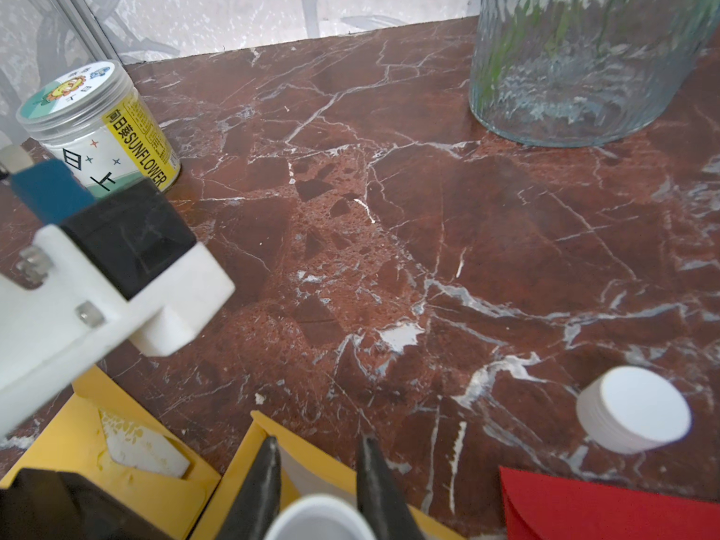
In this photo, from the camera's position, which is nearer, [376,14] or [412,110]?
[412,110]

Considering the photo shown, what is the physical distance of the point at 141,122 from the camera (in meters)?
0.235

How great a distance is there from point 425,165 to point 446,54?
0.159 m

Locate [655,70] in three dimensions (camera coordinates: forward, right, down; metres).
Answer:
(0.202, 0.163, -0.104)

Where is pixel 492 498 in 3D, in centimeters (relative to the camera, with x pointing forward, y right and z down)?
(12.8, 4.9, 8.1)

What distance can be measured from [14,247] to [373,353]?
0.345 m

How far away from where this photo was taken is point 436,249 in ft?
0.645

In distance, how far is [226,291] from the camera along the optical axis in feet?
0.338

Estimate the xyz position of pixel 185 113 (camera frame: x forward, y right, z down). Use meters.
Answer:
(0.350, -0.207, -0.174)

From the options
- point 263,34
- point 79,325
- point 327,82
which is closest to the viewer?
point 79,325

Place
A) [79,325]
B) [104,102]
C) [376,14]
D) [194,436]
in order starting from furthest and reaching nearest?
[376,14] > [104,102] > [194,436] > [79,325]

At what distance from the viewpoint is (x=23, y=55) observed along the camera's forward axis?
0.406m

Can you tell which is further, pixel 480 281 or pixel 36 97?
pixel 36 97

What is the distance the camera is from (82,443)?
147 mm

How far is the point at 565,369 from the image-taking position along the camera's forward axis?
0.152 meters

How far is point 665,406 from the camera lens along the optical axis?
122 mm

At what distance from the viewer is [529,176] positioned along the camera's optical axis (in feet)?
0.724

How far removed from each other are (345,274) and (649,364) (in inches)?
5.52

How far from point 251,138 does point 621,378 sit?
0.304 m

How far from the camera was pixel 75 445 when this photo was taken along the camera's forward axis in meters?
0.146

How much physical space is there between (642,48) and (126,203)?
0.845 feet

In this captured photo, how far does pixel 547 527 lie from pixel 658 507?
0.121 ft

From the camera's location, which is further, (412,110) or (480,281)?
(412,110)
